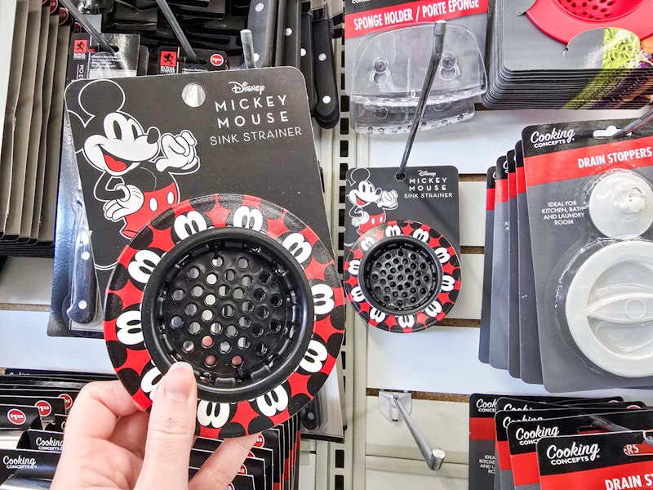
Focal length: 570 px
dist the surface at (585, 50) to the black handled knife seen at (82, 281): 53.7 cm
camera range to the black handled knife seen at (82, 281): 57.3 cm
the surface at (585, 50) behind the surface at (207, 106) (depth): 11.4 cm
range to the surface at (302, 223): 41.3 cm
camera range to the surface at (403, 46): 60.2 cm
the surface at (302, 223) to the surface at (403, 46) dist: 28.9 cm
